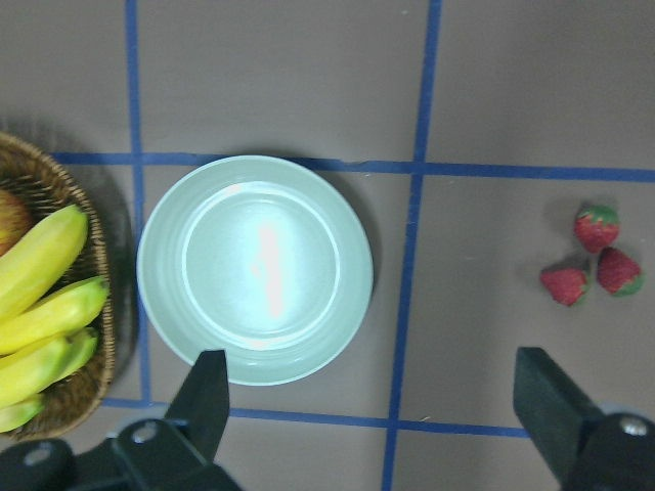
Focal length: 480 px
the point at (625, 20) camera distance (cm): 35.2
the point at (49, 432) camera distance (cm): 43.6
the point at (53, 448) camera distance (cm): 9.5
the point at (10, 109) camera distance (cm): 41.0
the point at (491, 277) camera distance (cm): 40.7
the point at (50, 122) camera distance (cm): 41.0
